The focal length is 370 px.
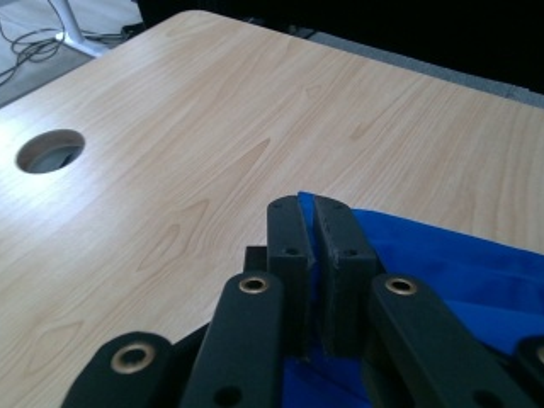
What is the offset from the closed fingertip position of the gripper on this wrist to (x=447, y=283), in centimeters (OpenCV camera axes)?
(8.0, 3.3, 7.3)

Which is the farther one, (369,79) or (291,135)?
(369,79)

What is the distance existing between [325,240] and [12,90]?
1766 millimetres

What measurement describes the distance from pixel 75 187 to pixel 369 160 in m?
0.207

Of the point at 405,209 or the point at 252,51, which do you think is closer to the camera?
the point at 405,209

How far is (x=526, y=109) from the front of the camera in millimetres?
296

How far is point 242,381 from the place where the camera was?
0.050 m

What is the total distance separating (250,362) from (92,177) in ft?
0.806

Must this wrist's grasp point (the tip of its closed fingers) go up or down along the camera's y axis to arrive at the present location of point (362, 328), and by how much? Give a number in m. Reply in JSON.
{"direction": "down", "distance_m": 0.019}

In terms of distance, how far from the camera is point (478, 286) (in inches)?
7.27

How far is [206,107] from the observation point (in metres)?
0.311

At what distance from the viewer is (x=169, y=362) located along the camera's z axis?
58mm

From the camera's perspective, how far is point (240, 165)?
10.39 inches

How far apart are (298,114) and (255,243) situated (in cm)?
13.0

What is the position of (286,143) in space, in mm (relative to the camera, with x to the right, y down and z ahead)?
(11, -45, 278)

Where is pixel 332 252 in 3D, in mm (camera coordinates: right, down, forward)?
(14, 11, 83)

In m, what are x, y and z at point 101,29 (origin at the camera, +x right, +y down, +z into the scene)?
(-0.802, -0.818, 1.724)

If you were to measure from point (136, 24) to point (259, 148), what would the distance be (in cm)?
175.6

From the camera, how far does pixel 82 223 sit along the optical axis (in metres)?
0.235

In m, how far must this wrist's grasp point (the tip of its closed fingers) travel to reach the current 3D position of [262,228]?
0.115

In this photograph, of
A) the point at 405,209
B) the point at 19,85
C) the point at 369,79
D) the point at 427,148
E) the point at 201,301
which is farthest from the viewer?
the point at 19,85

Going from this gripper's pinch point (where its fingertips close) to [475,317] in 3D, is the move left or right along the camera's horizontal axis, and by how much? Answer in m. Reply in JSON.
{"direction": "right", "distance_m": 0.053}

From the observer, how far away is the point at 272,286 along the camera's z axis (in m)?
0.072

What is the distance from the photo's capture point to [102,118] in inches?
12.04

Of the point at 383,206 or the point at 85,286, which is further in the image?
the point at 383,206

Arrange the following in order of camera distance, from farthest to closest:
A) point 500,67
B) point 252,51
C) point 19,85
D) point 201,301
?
point 19,85
point 500,67
point 252,51
point 201,301

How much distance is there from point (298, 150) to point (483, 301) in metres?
0.153
